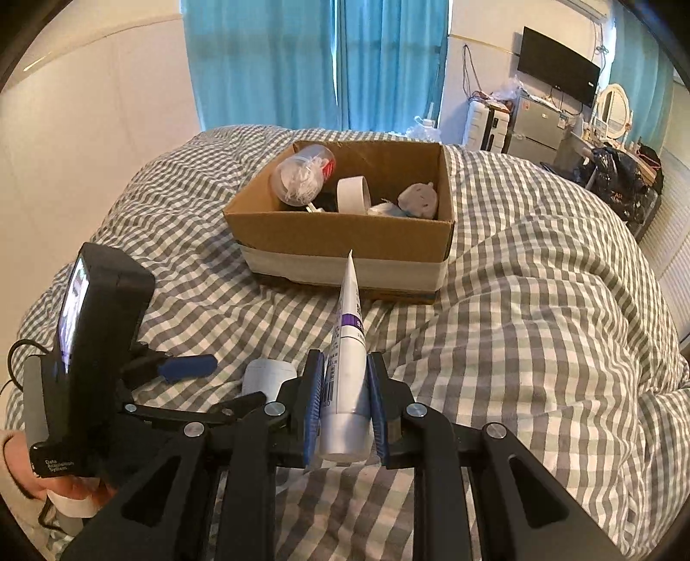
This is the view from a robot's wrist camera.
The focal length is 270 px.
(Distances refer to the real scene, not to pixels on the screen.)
Q1. Distance, the spot at column 500, row 127 to the spot at column 454, row 477? Round it. Reply in plain English.
A1. Around 203 centimetres.

Q2. Pick the nearer of the spot at column 525, row 117 and the spot at column 454, row 477. Reply in plain English.
A2. the spot at column 454, row 477

Q3. How far do you reckon the spot at column 365, row 269 is from the spot at column 246, row 226? Round it. Reply in plain English.
A3. roughly 12 centimetres

Q4. Camera-to-spot at column 365, row 269 range? Round it. Reply in plain English.
A4. Depth: 25 centimetres.

Q5. is the spot at column 246, row 226 closer than 40 centimetres to the camera
(Y/N)
A5. Y

Q6. Estimate the true distance between the spot at column 539, row 237 and the spot at column 525, row 117. Round it. Reply in plain English.
A6. Looks like 183 centimetres.

Q7. Of the spot at column 539, row 237 and the spot at column 500, row 127, which is a longer way from the camera? Reply in plain English.
A7. I'd go with the spot at column 500, row 127.

